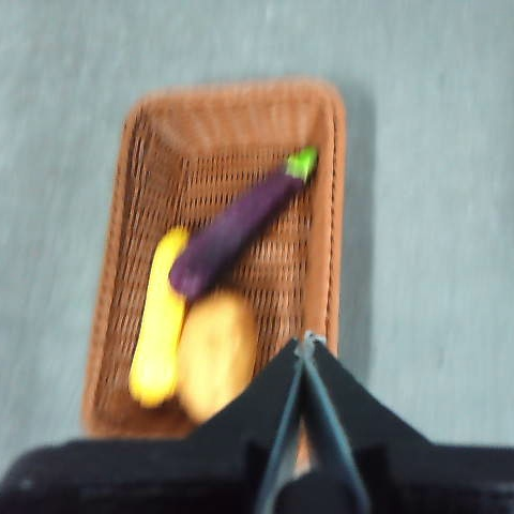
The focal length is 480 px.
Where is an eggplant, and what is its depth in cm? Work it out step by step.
Location: (239, 223)
Endpoints: (174, 289), (315, 148)
Apparent size = √((315 − 174)² + (289 − 148)²) = 199 px
Actual size ≈ 17.0 cm
Depth = focal length × actual size ÷ apparent size = 480 × 17.0 ÷ 199 = 41.0 cm
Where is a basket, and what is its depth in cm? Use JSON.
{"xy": [321, 214], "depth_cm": 39.0}
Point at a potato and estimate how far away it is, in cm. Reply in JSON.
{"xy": [215, 354], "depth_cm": 35.4}
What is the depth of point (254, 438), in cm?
7.9
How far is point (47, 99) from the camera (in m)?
0.52
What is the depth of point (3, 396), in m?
0.45
